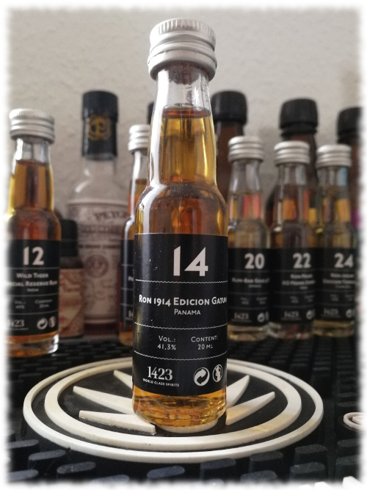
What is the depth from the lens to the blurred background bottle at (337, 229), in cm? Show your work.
Edges: (337, 144), (334, 336)
Physical span across the view ≈ 10.7 cm
Span in the image = √((337 - 334)² + (336 - 144)²) = 192 px
Focal length ≈ 380 px
Depth = focal length × physical span / span in the image = 380 × 10.7 / 192 = 21.2 cm
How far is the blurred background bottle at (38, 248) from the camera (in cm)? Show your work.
Edges: (35, 109), (33, 356)
Physical span across the view ≈ 10.8 cm
Span in the image = √((35 - 33)² + (356 - 109)²) = 247 px
Depth = focal length × physical span / span in the image = 380 × 10.8 / 247 = 16.6 cm
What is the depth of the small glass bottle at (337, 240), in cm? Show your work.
Edges: (337, 144), (334, 336)
Physical span across the view ≈ 10.7 cm
Span in the image = √((337 - 334)² + (336 - 144)²) = 192 px
Depth = focal length × physical span / span in the image = 380 × 10.7 / 192 = 21.2 cm
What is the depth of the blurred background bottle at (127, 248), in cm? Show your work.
Edges: (140, 123), (126, 345)
Physical span across the view ≈ 10.8 cm
Span in the image = √((140 - 126)² + (345 - 123)²) = 222 px
Depth = focal length × physical span / span in the image = 380 × 10.8 / 222 = 18.5 cm
